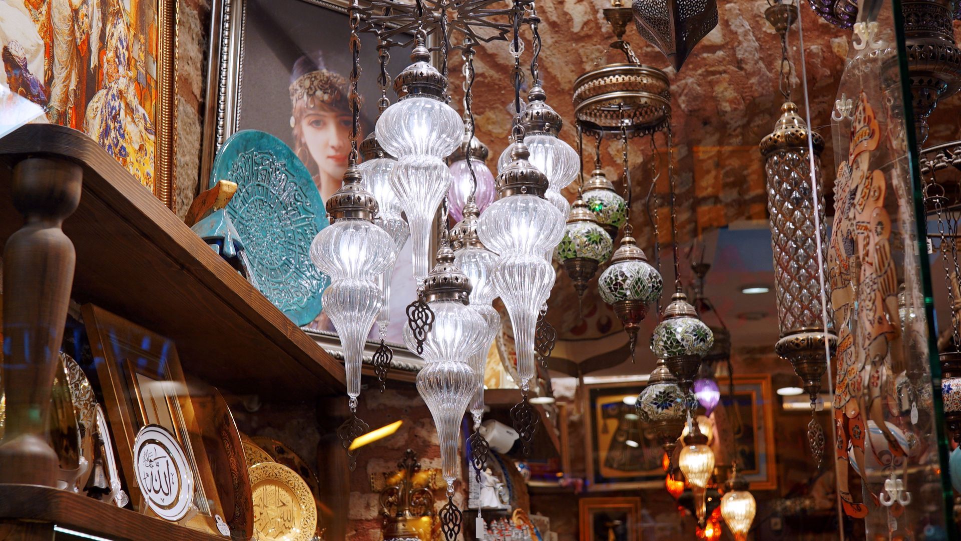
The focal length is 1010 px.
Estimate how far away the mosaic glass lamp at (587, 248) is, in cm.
304.7
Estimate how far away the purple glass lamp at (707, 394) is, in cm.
515.6
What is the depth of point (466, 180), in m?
2.28
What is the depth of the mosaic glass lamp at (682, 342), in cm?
327.9
